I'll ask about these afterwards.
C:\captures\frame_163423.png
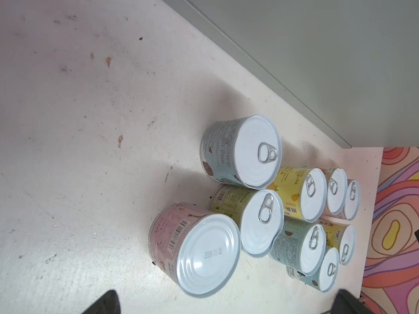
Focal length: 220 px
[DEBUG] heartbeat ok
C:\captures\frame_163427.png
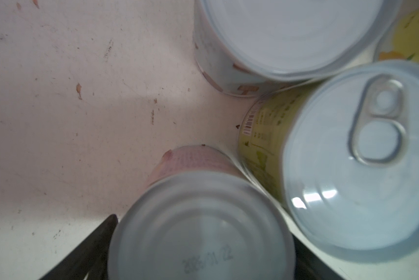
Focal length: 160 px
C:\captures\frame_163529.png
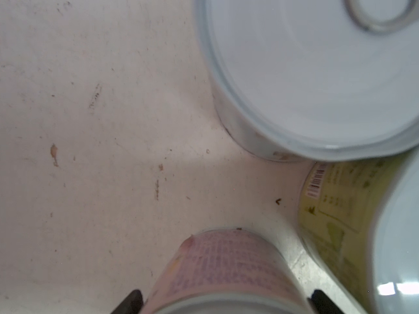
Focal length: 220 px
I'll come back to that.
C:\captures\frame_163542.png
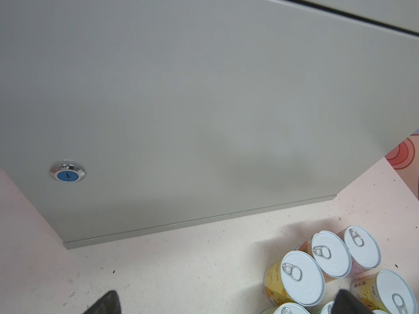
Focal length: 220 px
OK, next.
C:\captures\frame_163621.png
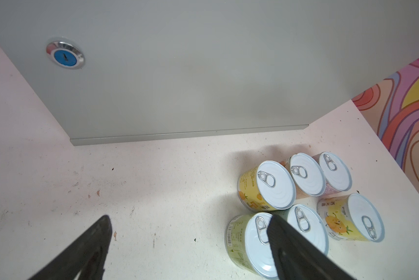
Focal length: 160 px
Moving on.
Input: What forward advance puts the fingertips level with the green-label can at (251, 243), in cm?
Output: 7.2
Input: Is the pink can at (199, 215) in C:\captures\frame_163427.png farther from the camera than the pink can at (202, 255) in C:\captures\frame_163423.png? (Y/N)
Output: N.
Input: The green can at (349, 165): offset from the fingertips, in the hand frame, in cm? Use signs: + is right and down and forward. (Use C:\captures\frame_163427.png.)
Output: 6.4, -4.7, -1.0
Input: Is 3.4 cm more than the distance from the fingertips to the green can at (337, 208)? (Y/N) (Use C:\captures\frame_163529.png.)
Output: N.
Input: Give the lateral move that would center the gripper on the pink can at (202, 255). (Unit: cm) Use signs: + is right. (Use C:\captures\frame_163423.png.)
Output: -2.0
